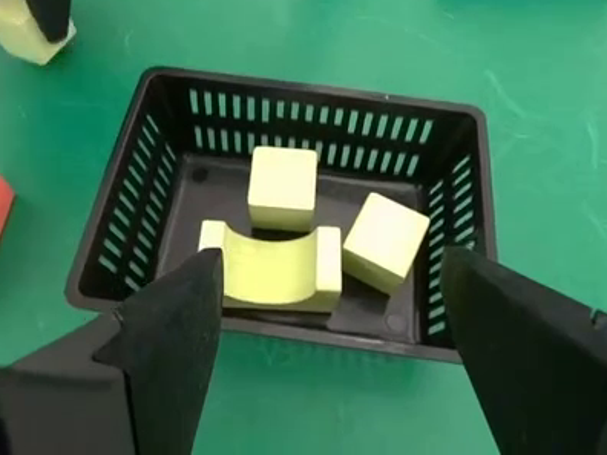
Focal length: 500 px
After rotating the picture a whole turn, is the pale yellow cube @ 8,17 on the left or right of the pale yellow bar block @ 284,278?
Left

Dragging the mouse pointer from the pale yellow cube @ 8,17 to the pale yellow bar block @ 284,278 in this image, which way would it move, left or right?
Right

